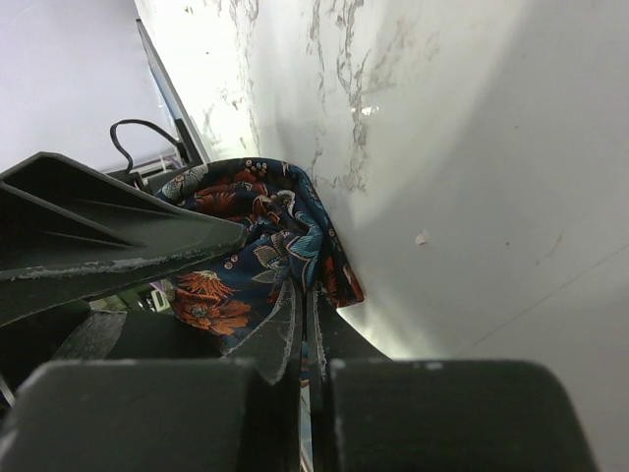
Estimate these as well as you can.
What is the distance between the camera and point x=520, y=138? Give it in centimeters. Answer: Approximately 6.1 cm.
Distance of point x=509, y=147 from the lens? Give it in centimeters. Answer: Maybe 6.3 cm.
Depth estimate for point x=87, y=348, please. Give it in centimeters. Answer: The camera is 16.7 cm from point x=87, y=348.
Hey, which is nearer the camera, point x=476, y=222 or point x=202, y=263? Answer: That would be point x=476, y=222.
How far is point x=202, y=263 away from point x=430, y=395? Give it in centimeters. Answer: ~11.2 cm
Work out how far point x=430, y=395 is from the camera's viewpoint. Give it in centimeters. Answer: Somewhere near 3.2 cm.
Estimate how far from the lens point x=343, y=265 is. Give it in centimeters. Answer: Point x=343, y=265 sits about 14.5 cm away.
